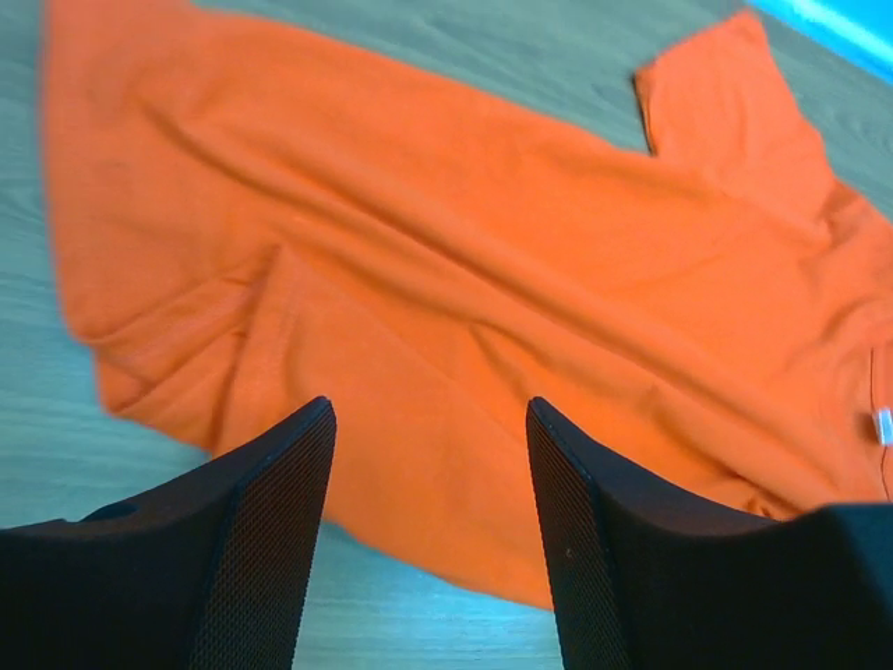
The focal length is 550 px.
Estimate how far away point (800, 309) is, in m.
0.439
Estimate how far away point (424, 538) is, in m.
0.300
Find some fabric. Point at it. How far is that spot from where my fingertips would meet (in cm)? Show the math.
Where the fingertips would meet: pixel (429, 402), depth ≈ 14.9 cm
Fabric: pixel (296, 217), depth ≈ 29.3 cm
Forward = object depth − fingertip depth = 29.3 − 14.9 = 14.4 cm
Right of the fingertips ≈ -7.7 cm
Down from the fingertips ≈ -8.4 cm
Total distance = √(forward² + right² + down²) = √(14.4² + (-7.7)² + (-8.4)²) = 18.4 cm
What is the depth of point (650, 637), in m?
0.063
